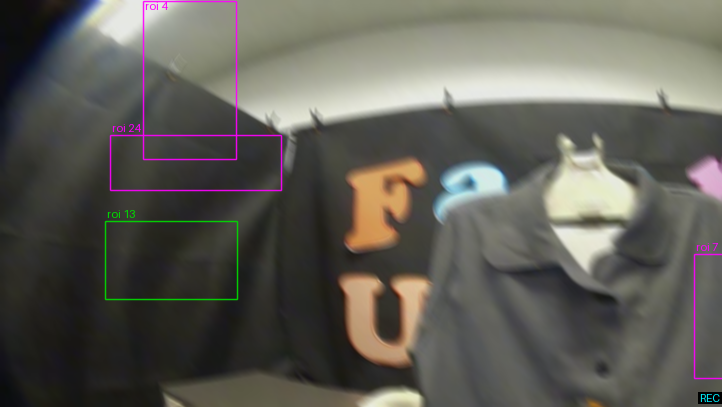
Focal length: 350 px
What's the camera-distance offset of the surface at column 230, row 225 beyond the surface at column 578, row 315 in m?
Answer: Just about 0.86 m.
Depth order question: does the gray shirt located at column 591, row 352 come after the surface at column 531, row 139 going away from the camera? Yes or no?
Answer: no
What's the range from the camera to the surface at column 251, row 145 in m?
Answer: 1.33 m or so.
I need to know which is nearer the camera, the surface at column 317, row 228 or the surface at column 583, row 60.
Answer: the surface at column 317, row 228
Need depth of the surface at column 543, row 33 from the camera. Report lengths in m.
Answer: The camera is 1.79 m from the surface at column 543, row 33.
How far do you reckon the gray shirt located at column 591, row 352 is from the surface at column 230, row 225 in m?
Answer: Roughly 1.13 m.
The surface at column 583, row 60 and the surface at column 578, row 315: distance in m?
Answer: roughly 1.98 m
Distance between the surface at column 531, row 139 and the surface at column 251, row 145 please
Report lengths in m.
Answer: Somewhere around 1.03 m.
